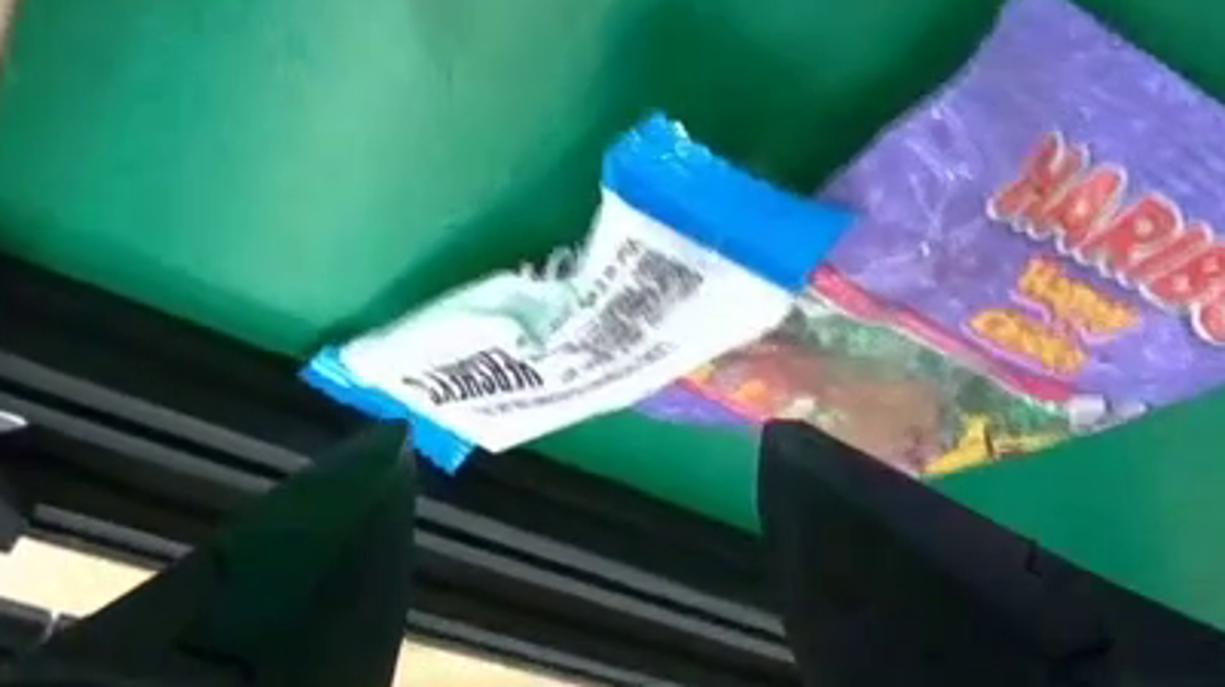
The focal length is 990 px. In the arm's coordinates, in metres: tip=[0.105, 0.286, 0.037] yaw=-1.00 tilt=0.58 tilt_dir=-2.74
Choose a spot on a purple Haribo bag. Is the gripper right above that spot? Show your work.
Purple Haribo bag: pixel (1086, 273)
Spot straight below the gripper: (612, 286)
Gap right in the picture ≈ 0.061 m
Gap up in the picture ≈ 0.000 m
Picture right, in the arm's axes = (cos(yaw), sin(yaw)) = (cos(-1.00), sin(-1.00)) = (0.540, -0.841)
Picture up, in the arm's axes = (-sin(yaw), cos(yaw)) = (0.841, 0.540)
Move = gap right × picture right + gap up × picture up = 0.061 × (0.540, -0.841) + 0.000 × (0.841, 0.540) = (0.033, -0.051) m
Goal = tip + move = (0.105, 0.286) + (0.033, -0.051) = (0.138, 0.235) m
Distance to move = √(0.033² + (-0.051)²) = 0.061 m
Lined up (within 0.02 m)? 0.061 ≥ 0.02, so no
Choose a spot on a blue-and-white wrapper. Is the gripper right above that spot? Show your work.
Blue-and-white wrapper: pixel (566, 306)
Spot straight below the gripper: (612, 286)
Gap right in the picture ≈ -0.005 m
Gap up in the picture ≈ -0.009 m
Picture right, in the arm's axes = (cos(yaw), sin(yaw)) = (cos(-1.00), sin(-1.00)) = (0.540, -0.841)
Picture up, in the arm's axes = (-sin(yaw), cos(yaw)) = (0.841, 0.540)
Move = gap right × picture right + gap up × picture up = -0.005 × (0.540, -0.841) + (-0.009) × (0.841, 0.540) = (-0.010, -0.001) m
Goal = tip + move = (0.105, 0.286) + (-0.010, -0.001) = (0.095, 0.285) m
Distance to move = √((-0.010)² + (-0.001)²) = 0.010 m
Lined up (within 0.02 m)? 0.010 < 0.02, so yes
